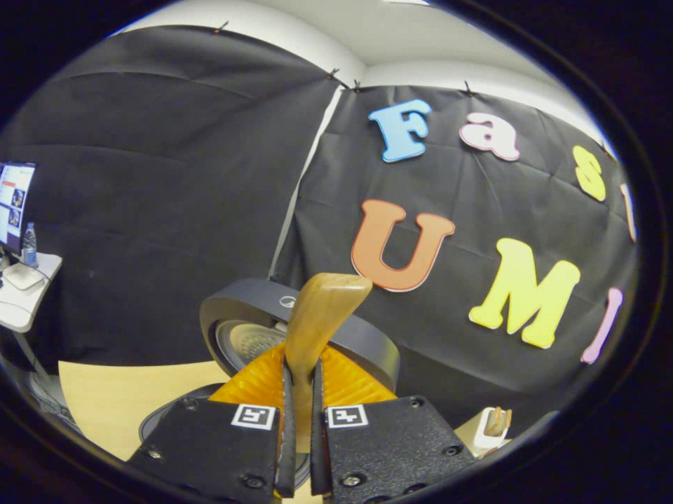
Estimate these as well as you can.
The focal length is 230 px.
Q: Which is closest to the camera between point x=462, y=165 and point x=300, y=379? Format: JSON
A: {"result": "point x=300, y=379"}
Q: Which is closest to the camera between point x=303, y=123 and the wooden spoon at x=321, y=316? Format: JSON
A: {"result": "wooden spoon at x=321, y=316"}
Q: Which is closest to the camera between point x=389, y=176 and point x=273, y=313? Format: JSON
A: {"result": "point x=273, y=313"}
Q: Which is closest to the camera between point x=259, y=386 and point x=319, y=159? Format: JSON
A: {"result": "point x=259, y=386"}
Q: How far apart are the wooden spoon at x=321, y=316 and point x=259, y=386 in real space, point to point (centimetres)? Round it. Format: JSON
A: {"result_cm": 5}
